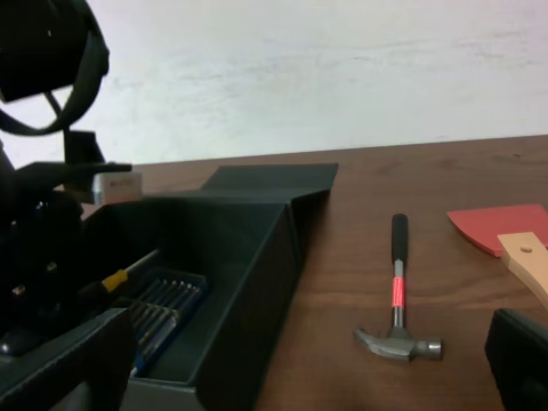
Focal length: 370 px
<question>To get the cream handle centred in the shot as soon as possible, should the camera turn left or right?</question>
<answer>Right</answer>
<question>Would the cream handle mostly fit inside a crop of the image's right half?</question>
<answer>Yes</answer>
